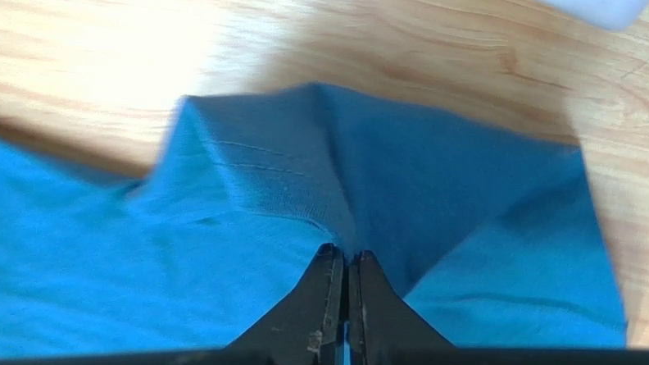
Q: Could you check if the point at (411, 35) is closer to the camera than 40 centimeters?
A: yes
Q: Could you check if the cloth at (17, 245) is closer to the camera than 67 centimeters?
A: yes
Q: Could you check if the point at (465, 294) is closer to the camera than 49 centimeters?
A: yes
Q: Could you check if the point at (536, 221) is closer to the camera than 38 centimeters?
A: yes
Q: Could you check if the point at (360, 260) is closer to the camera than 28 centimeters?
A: yes
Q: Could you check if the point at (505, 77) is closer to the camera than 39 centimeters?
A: yes
